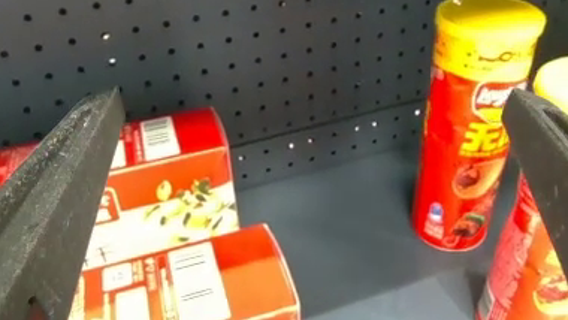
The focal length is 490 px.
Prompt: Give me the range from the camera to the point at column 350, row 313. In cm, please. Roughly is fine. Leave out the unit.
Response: 39

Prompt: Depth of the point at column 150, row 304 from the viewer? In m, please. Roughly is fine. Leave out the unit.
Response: 0.23

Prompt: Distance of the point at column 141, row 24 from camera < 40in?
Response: yes

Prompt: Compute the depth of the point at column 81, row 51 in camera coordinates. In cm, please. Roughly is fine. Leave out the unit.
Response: 42

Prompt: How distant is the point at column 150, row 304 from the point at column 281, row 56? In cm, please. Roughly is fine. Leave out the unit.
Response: 32

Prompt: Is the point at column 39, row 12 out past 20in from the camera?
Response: no

